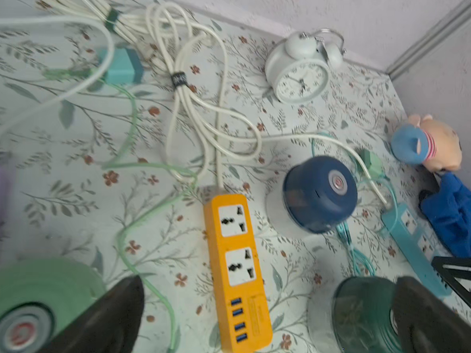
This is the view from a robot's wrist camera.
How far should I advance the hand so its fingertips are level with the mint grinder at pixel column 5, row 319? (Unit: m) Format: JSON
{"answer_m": 0.026}
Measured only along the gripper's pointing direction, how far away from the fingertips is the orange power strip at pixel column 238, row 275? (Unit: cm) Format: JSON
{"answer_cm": 13.8}
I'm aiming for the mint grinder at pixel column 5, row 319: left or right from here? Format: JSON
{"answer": "left"}
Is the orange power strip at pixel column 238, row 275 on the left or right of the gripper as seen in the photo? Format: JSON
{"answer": "left"}
